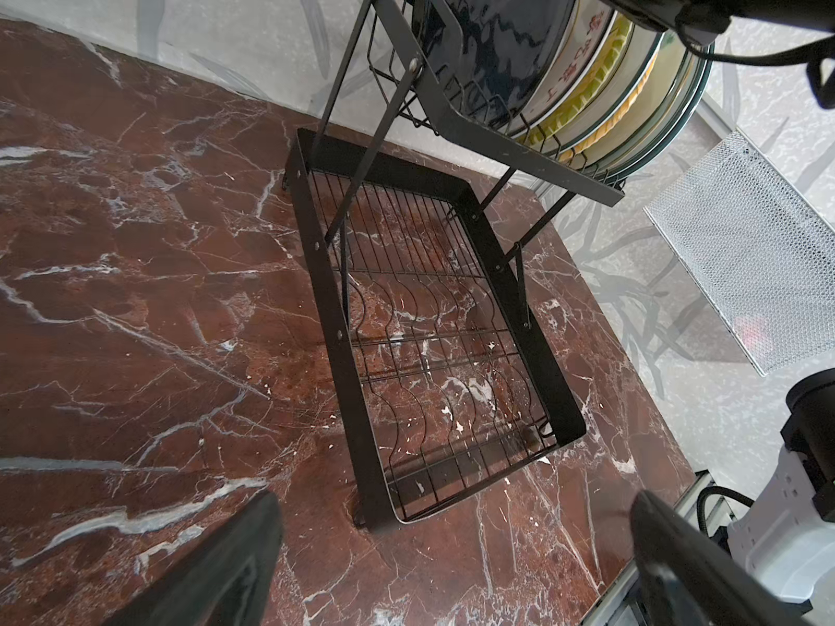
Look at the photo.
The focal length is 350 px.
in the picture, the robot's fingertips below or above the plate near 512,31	below
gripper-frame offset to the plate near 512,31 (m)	right 0.04, up 0.15, forward 0.28
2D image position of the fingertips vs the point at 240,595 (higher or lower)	higher
